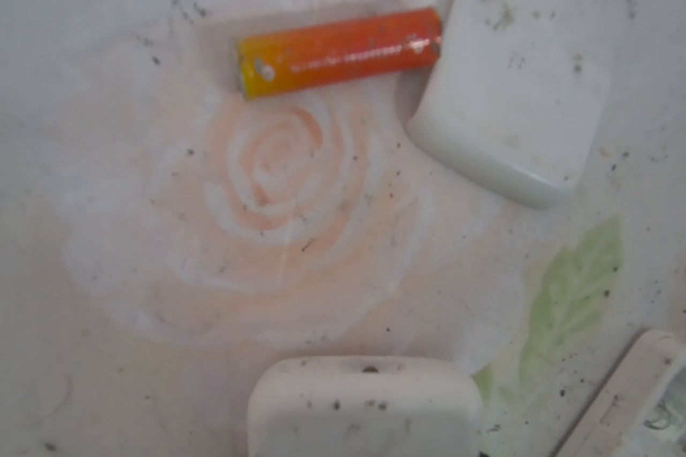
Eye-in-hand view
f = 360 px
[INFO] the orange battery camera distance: 6.9 centimetres.
